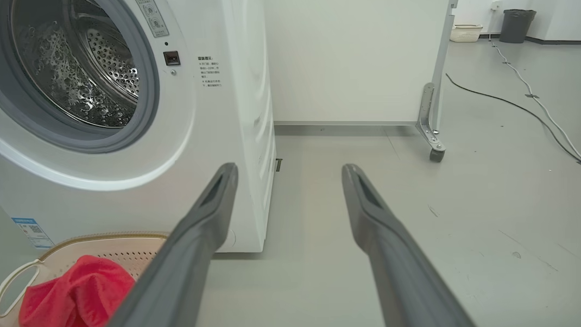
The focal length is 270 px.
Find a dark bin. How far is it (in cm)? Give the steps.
Pixel: (516, 25)
Edge pixels: (503, 23), (528, 28)
Size in the image = √((528 − 503)² + (28 − 23)²) = 25 px
Real size ≈ 21.3 cm
Depth = focal length × real size ÷ size in the image = 270 × 21.3 ÷ 25 = 230.0 cm
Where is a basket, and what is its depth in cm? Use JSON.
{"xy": [95, 247], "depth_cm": 52.4}
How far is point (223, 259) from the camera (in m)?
0.620
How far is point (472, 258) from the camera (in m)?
0.588
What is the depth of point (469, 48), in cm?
219.9
